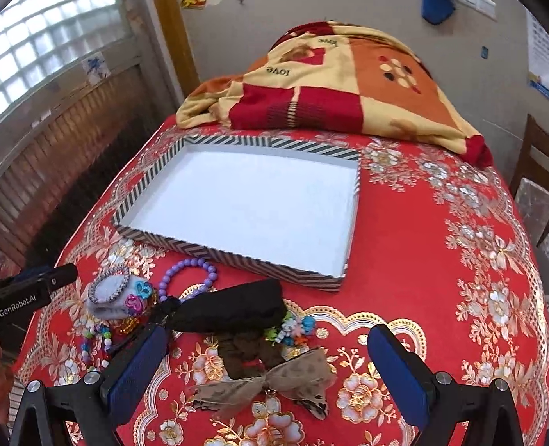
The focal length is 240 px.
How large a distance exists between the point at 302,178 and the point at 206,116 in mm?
329

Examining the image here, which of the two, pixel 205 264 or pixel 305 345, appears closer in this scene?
pixel 305 345

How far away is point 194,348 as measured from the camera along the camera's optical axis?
0.214 m

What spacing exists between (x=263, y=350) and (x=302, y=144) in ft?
1.010

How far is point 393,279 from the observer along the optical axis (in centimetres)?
24.7

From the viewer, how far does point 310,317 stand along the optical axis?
21.7 cm

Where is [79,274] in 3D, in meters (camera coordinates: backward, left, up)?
(-0.288, 0.313, -0.071)

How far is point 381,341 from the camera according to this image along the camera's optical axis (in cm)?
9.0

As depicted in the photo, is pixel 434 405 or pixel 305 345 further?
pixel 305 345

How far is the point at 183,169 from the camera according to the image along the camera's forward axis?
1.365ft

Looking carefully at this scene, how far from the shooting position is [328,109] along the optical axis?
1.412ft

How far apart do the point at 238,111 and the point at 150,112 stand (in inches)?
15.39

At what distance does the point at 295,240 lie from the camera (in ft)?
0.954

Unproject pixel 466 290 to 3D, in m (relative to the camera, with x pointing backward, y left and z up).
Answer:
(-0.225, -0.246, -0.074)

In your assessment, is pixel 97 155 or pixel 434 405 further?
pixel 97 155

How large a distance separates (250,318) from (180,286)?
0.118 meters

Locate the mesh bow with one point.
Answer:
(264, 385)

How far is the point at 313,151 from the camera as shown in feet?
1.245
